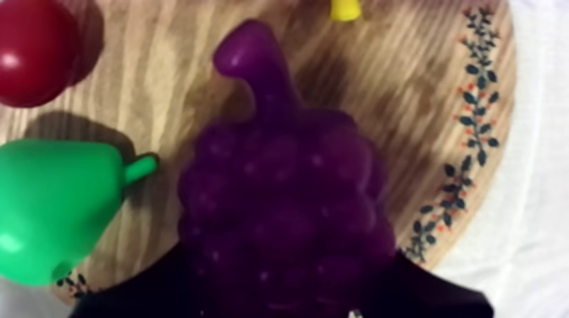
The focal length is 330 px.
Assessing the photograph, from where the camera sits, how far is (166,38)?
0.12 m

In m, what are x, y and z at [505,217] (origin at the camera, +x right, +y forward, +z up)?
(0.129, 0.169, -0.036)

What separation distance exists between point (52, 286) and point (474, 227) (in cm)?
25.5

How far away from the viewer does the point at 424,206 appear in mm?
151

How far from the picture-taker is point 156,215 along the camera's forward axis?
14.8 cm

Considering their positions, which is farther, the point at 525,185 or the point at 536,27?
the point at 525,185

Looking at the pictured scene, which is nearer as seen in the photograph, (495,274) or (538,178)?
(538,178)

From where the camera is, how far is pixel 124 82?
126 mm

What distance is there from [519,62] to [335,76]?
10.0 cm

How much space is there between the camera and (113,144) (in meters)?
0.13

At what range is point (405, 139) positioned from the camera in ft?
0.47

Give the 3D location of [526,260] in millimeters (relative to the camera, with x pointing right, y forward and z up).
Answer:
(167, 186, -73)

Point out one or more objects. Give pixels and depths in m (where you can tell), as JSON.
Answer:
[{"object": "grapes", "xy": [284, 204]}, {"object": "board", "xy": [407, 111], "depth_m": 0.138}]

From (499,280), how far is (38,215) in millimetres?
266

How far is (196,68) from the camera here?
0.418ft

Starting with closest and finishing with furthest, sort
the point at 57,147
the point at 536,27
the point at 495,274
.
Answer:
the point at 57,147 → the point at 536,27 → the point at 495,274

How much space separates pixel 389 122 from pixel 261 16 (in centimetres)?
7.1

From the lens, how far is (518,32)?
130 mm
